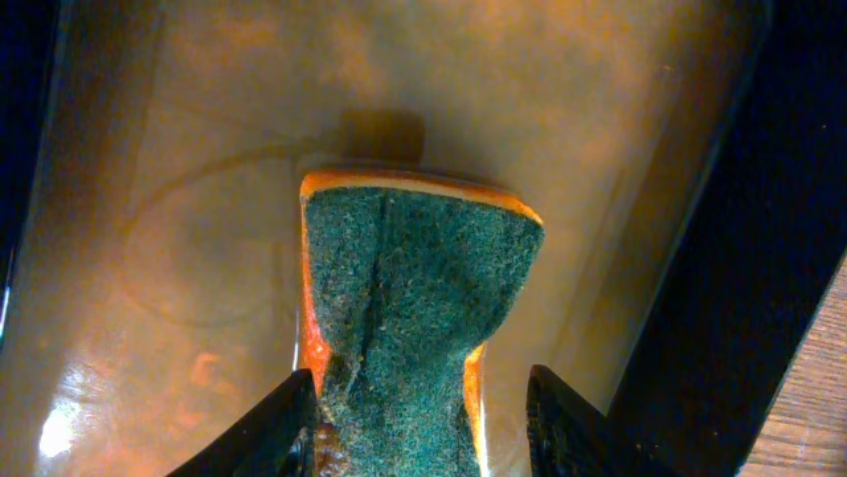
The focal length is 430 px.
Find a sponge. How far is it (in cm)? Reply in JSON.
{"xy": [421, 244], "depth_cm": 9.0}
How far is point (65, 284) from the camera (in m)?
0.11
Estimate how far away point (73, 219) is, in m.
0.11
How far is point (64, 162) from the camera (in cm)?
10.4
